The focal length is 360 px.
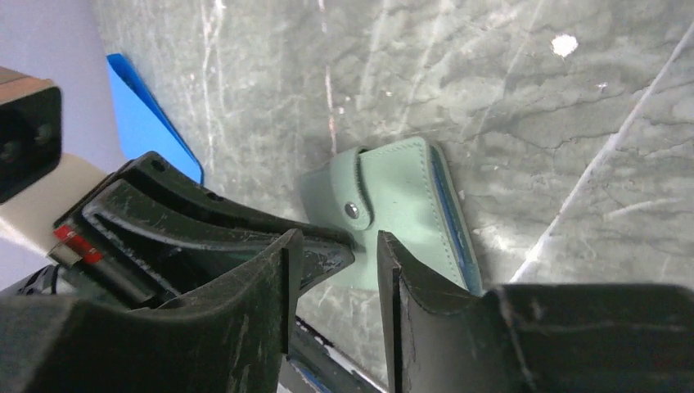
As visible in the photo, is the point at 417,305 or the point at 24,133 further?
the point at 24,133

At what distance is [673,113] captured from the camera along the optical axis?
9.9 cm

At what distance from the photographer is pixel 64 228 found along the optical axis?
146 millimetres

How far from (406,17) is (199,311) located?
0.138 meters

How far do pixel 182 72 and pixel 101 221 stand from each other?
0.235 metres

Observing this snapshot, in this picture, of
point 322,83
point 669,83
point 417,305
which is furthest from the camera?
point 322,83

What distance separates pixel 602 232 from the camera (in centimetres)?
12.2

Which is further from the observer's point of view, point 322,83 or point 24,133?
point 322,83

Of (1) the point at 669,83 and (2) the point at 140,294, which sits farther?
(2) the point at 140,294

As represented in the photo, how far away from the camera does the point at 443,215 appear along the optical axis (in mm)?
154

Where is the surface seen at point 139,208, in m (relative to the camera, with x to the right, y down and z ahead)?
(-0.097, 0.006, 0.160)

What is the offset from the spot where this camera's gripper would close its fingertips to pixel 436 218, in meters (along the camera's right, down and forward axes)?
(0.042, -0.008, 0.006)

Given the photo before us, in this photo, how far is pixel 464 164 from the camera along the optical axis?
0.152 meters

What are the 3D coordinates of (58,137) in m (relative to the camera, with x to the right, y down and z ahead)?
(-0.139, -0.027, 0.165)

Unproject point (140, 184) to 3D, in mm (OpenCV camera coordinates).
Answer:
(-106, -5, 175)

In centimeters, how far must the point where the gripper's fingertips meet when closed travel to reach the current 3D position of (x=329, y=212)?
6.6

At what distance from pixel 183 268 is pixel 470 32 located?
16.9 centimetres

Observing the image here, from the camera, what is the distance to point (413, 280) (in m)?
0.088

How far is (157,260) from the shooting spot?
0.167 meters

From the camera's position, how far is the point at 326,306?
0.925ft

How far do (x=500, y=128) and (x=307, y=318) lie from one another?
0.247 meters

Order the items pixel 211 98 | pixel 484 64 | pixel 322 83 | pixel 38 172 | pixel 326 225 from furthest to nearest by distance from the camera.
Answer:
pixel 211 98, pixel 326 225, pixel 322 83, pixel 38 172, pixel 484 64

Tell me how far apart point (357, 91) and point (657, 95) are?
0.400ft

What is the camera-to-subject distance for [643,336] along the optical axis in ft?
0.101

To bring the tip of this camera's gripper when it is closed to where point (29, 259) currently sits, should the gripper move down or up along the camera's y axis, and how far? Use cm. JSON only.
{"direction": "down", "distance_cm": 7.9}

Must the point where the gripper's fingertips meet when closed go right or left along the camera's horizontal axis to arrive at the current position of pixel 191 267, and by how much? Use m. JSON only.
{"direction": "left", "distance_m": 0.077}

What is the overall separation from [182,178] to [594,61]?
0.190 metres
